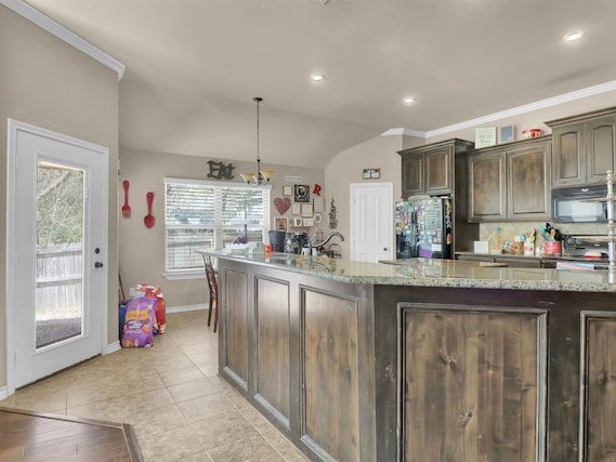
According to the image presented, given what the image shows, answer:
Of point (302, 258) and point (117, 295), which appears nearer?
point (302, 258)

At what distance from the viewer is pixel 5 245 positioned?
2.60 meters

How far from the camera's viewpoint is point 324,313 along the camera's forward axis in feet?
5.89

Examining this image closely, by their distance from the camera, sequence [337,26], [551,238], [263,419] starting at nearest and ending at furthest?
[263,419]
[337,26]
[551,238]

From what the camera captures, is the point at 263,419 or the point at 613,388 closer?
the point at 613,388

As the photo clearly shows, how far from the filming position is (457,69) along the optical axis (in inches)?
138

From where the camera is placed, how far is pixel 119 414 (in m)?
2.36

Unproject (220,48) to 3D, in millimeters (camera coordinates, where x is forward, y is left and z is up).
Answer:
(3059, 752, 1567)

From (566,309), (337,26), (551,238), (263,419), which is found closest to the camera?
(566,309)

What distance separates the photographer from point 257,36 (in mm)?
2882

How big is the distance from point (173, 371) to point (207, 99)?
3064 millimetres

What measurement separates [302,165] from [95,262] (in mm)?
3863

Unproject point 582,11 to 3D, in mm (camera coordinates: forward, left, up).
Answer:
(2574, -1965, 1571)

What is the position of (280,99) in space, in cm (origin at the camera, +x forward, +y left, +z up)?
(428, 32, 158)

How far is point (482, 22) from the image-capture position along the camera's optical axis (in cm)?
269

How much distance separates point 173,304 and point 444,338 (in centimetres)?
472

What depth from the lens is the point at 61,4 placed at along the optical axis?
256cm

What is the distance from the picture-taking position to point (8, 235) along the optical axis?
261 cm

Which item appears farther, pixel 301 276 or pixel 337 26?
pixel 337 26

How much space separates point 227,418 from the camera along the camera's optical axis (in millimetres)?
2338

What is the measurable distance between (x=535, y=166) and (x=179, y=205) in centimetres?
478

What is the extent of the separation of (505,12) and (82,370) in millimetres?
4398

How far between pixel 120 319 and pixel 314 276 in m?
2.99
